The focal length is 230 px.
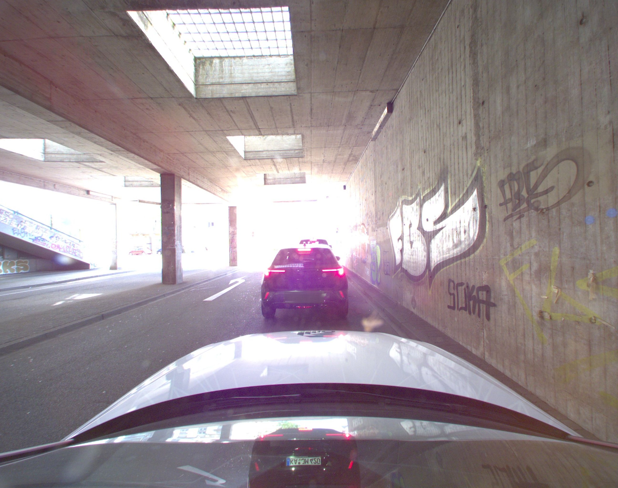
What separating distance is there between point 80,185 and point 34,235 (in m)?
3.68

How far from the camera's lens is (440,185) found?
3.63 meters

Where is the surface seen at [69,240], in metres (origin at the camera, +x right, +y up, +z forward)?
(-15.09, 0.11, 14.29)

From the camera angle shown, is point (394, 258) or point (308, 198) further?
point (308, 198)

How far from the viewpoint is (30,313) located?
5.34 metres

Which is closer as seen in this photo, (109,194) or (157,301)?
(157,301)

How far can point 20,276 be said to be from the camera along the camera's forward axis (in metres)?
12.2

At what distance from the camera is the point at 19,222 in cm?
1186

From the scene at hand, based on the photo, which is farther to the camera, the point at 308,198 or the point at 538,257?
the point at 308,198

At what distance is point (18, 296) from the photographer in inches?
305

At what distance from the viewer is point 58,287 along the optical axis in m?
9.59

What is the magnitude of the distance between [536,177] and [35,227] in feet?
65.6

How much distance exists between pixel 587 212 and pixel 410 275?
3.22 metres

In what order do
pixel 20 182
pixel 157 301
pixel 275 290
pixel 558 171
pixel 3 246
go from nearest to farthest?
pixel 558 171, pixel 275 290, pixel 157 301, pixel 20 182, pixel 3 246

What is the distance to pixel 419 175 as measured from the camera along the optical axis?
4335 millimetres

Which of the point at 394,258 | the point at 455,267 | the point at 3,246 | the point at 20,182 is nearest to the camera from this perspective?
the point at 455,267

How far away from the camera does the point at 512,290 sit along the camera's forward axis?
2381 millimetres

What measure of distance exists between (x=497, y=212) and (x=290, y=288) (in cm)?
329

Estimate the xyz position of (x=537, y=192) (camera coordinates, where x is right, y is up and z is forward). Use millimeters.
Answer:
(2025, 449, 2085)

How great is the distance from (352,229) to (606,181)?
32.8ft

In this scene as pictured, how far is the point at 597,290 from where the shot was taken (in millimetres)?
1673

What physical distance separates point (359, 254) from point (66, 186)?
15.9 m

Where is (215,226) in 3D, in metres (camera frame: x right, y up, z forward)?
(-20.27, 3.30, 47.92)
